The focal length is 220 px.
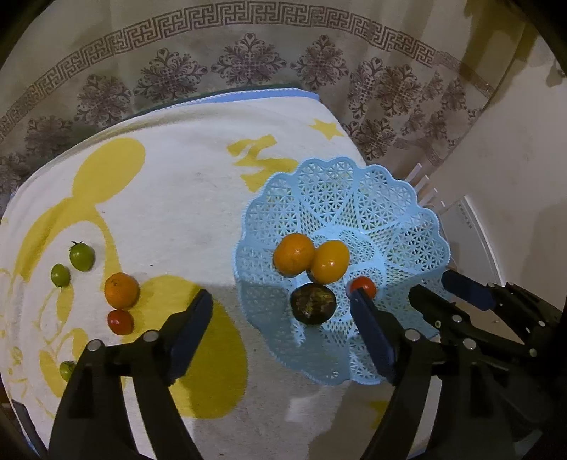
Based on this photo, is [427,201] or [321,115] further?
[427,201]

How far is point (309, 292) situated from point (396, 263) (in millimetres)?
114

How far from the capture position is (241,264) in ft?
0.534

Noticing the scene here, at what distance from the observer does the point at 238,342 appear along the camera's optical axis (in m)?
0.186

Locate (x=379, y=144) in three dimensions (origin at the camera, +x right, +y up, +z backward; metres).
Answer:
(0.263, 0.240, -0.512)

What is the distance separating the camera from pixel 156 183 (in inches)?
9.63

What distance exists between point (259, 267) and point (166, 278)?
0.346ft

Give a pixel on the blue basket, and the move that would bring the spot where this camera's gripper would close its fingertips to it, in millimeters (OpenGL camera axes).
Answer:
(408, 226), offset (145, 42, -90)

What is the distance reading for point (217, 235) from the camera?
22.5 centimetres

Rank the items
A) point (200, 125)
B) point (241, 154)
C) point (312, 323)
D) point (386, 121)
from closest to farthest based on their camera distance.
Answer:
point (312, 323)
point (241, 154)
point (200, 125)
point (386, 121)

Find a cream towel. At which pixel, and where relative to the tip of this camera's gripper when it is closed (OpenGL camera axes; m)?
[170,198], offset (-0.134, 0.077, -0.107)

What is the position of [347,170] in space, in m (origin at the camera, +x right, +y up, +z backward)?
(0.071, 0.069, -0.223)

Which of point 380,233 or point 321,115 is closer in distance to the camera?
point 380,233

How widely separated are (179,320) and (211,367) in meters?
0.129

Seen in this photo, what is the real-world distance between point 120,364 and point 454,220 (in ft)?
3.344

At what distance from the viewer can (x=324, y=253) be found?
19.5 centimetres

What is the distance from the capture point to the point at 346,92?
0.383 m

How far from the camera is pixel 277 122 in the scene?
0.292 meters

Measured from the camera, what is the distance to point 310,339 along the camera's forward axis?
0.174 metres
